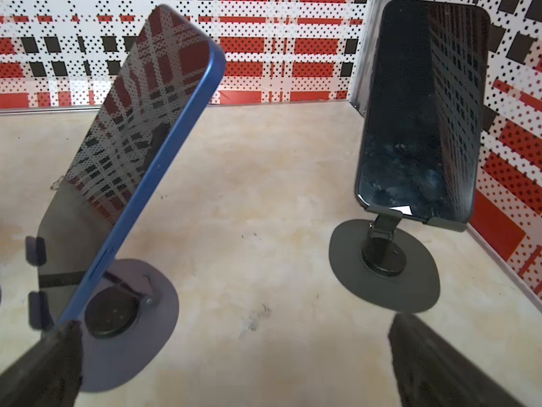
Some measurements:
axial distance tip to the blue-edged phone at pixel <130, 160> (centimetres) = 5.9
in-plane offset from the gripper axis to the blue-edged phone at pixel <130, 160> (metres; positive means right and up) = (-0.043, 0.027)
